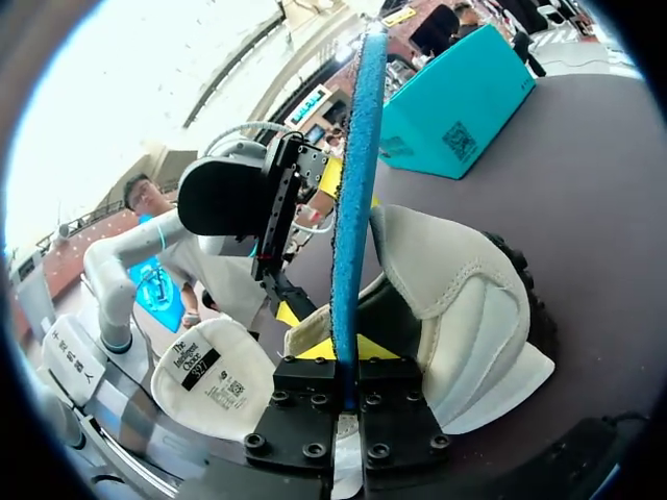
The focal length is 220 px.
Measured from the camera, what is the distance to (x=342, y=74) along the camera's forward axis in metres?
5.288

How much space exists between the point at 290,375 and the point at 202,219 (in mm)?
152

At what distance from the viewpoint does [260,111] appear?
5550mm

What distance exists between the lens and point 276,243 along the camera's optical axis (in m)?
0.192

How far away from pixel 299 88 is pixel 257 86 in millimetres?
1485

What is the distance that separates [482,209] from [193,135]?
7061 mm

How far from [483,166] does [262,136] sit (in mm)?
7964

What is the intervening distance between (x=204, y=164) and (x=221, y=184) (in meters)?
0.024

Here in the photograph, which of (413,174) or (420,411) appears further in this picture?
(413,174)

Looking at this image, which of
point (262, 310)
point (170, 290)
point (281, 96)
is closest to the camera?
point (262, 310)

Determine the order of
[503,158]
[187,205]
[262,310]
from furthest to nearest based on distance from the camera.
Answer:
1. [262,310]
2. [503,158]
3. [187,205]

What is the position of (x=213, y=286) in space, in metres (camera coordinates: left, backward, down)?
(0.617, -0.855, 0.139)

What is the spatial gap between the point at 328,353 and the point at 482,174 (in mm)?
268

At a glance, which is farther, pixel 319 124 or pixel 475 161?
pixel 319 124

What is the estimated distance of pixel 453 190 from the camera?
26.4 centimetres

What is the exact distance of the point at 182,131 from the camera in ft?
13.098

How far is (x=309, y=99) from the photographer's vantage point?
5829mm

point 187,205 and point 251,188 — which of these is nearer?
point 187,205

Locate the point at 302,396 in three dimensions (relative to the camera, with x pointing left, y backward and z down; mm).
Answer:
(16, -62, 47)

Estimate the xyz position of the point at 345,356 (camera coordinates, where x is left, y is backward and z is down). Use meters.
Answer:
(0.001, -0.082, 0.040)

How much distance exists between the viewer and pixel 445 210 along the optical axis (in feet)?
0.839

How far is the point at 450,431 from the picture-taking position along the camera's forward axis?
8.8 centimetres

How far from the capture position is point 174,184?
4255 millimetres
